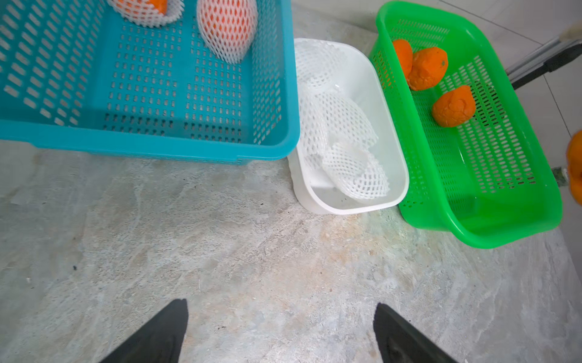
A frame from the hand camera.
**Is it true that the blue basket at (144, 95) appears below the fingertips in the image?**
no

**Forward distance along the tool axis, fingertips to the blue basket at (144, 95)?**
227 mm

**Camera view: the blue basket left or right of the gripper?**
left

